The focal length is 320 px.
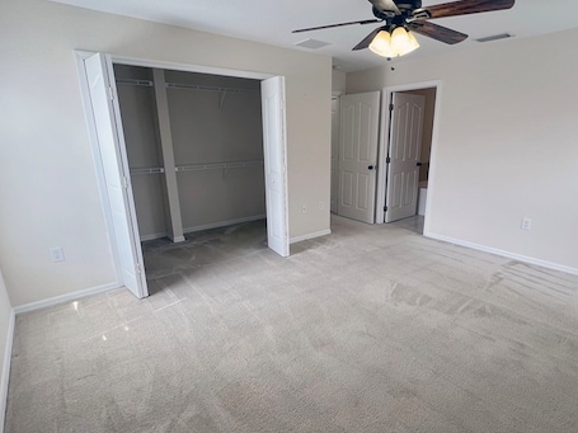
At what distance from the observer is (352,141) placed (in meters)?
5.27

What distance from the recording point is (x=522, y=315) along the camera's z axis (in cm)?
246

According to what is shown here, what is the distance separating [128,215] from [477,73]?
4022 mm

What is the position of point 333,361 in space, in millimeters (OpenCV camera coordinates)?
(311, 977, 2099)

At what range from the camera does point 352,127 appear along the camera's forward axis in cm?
523

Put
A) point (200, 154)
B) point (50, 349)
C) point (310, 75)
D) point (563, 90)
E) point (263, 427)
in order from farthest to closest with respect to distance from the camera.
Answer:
1. point (200, 154)
2. point (310, 75)
3. point (563, 90)
4. point (50, 349)
5. point (263, 427)

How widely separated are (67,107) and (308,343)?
2.69m

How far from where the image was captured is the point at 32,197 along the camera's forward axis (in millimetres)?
2782

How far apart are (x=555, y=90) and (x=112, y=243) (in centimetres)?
461

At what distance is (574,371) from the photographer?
6.08 feet

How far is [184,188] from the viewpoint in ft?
16.0

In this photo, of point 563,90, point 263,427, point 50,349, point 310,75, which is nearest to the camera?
point 263,427

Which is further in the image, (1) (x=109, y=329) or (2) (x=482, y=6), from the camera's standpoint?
(1) (x=109, y=329)

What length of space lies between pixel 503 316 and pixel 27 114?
4.10m

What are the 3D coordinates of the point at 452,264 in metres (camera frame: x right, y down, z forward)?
(1.90, 0.56, 3.49)

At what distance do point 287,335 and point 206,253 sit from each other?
206cm

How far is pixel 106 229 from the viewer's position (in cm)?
314

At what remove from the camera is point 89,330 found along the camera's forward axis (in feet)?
8.51

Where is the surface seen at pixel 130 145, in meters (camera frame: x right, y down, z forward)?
(-2.05, -0.92, 4.44)

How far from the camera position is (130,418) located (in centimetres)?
177

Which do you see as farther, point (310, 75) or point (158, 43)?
point (310, 75)

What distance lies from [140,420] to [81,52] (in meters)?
2.75

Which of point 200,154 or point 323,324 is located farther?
point 200,154
